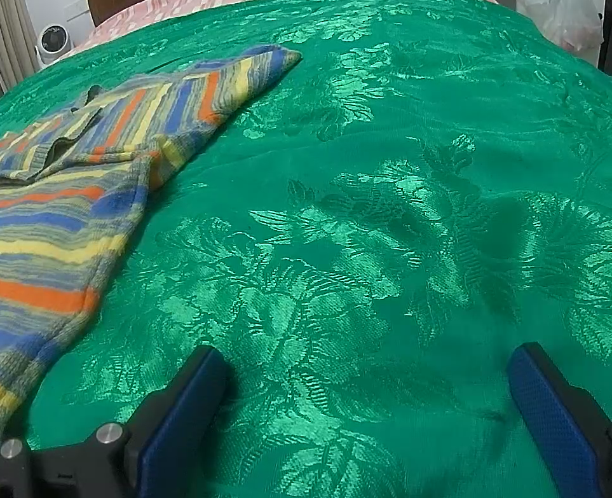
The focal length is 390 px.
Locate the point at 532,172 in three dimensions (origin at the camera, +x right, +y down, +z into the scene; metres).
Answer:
(0.096, -0.033, 0.146)

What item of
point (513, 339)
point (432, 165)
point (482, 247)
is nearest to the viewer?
point (513, 339)

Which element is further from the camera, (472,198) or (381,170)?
(381,170)

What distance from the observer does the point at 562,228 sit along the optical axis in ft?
0.386

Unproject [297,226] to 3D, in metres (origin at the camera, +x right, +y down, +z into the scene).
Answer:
(-0.003, -0.009, 0.150)

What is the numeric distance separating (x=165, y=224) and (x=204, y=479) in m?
0.114

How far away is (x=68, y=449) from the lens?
61 mm

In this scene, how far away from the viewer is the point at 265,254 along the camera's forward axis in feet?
0.463

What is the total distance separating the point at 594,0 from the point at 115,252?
1.721 metres

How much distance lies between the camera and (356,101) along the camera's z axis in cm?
22.4

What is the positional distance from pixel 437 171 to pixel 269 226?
0.238ft

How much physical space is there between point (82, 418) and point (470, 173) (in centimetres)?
17.2

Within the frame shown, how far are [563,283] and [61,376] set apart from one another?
174mm

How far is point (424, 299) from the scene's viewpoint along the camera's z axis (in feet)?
0.370

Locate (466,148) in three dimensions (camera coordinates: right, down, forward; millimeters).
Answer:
(72, -46, 163)

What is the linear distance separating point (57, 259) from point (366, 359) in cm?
14.6

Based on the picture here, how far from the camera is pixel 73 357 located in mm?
121

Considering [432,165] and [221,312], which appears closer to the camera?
[221,312]

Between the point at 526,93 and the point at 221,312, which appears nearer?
the point at 221,312

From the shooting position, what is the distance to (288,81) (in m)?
0.270

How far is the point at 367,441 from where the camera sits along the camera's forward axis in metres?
0.086

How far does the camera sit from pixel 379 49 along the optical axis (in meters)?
0.296

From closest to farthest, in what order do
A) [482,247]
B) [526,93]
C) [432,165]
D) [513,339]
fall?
[513,339]
[482,247]
[432,165]
[526,93]
